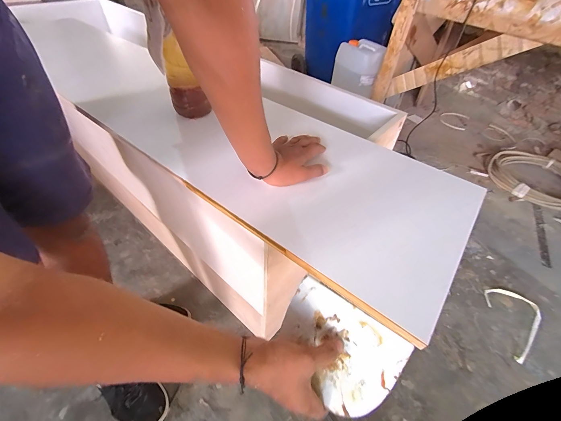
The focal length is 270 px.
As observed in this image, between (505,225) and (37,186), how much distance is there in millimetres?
1715

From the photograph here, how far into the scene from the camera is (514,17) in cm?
100.9

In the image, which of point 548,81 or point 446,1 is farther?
point 548,81

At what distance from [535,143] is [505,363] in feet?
5.222

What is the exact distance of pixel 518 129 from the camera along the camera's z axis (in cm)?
180.8

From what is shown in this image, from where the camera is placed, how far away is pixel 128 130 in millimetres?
531

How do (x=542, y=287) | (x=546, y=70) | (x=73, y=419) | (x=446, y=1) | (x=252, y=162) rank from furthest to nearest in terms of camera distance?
1. (x=546, y=70)
2. (x=446, y=1)
3. (x=542, y=287)
4. (x=73, y=419)
5. (x=252, y=162)

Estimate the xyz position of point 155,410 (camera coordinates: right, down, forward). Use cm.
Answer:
(-31.4, 50.1, 66.8)

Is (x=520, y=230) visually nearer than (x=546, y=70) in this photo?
Yes

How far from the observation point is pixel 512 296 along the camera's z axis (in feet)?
3.238

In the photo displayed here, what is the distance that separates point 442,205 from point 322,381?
1.079 feet

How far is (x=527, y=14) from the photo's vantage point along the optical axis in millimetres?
983

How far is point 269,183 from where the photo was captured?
17.23 inches

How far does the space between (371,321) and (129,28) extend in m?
1.704

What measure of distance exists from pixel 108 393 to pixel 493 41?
1.829 meters

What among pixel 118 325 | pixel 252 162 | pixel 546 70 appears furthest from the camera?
pixel 546 70

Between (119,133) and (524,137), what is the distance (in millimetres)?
2302

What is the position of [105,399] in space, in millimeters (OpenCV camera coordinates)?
(-447, 483, 682)

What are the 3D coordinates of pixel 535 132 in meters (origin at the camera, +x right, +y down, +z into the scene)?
(1.686, -0.515, 1.765)

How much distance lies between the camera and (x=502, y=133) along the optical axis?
1843 millimetres

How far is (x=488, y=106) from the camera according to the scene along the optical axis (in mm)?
1884

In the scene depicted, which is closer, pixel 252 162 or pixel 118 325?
pixel 118 325

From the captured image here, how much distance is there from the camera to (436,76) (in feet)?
4.245
